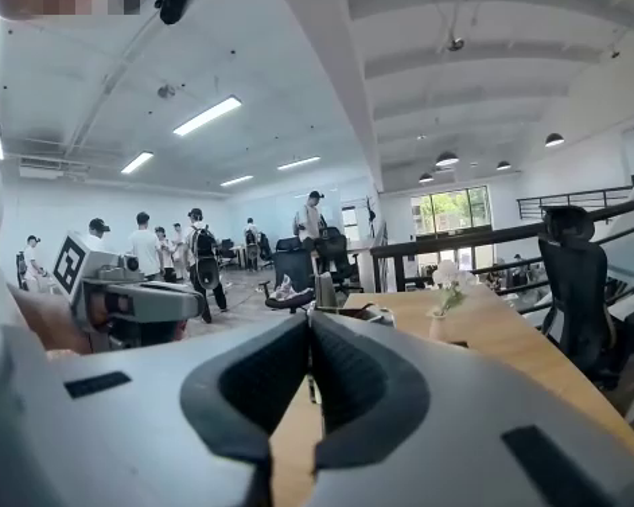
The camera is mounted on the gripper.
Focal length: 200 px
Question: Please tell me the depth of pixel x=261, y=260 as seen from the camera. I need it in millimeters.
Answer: Pixel x=261, y=260 appears at a camera distance of 5702 mm.

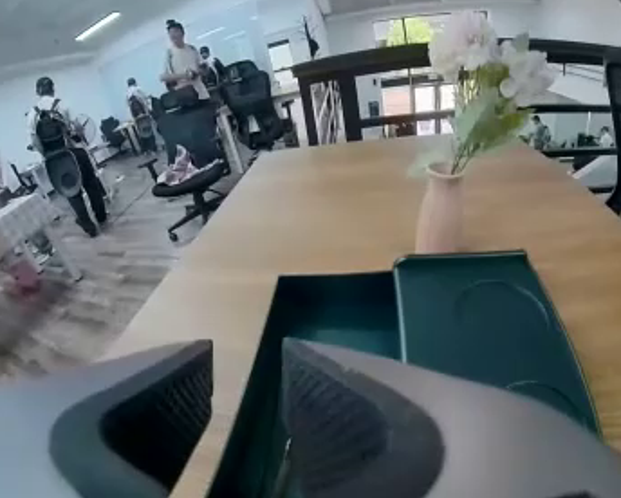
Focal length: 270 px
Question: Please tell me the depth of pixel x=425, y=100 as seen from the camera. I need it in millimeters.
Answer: Pixel x=425, y=100 appears at a camera distance of 6160 mm.

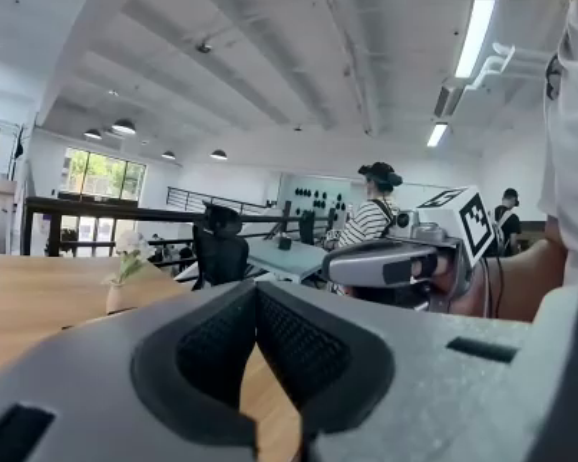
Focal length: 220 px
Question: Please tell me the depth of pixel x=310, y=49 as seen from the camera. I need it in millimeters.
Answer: Pixel x=310, y=49 appears at a camera distance of 2605 mm.

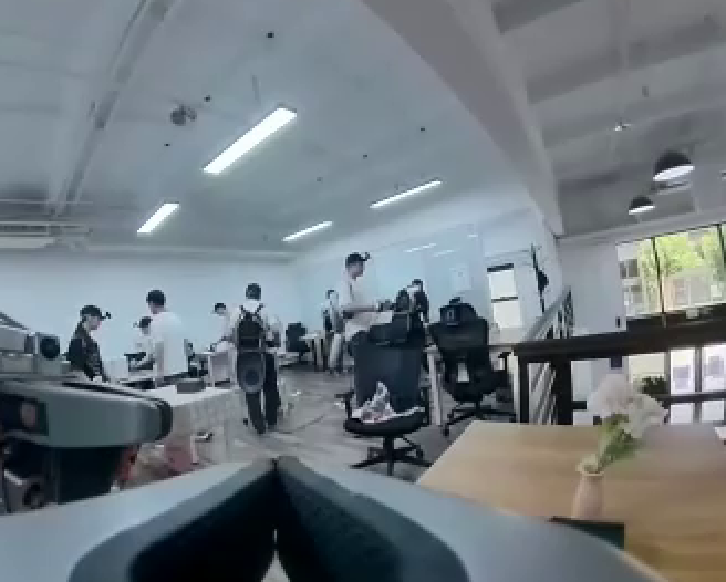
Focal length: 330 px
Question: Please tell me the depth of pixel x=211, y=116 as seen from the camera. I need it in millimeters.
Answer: Pixel x=211, y=116 appears at a camera distance of 3239 mm.

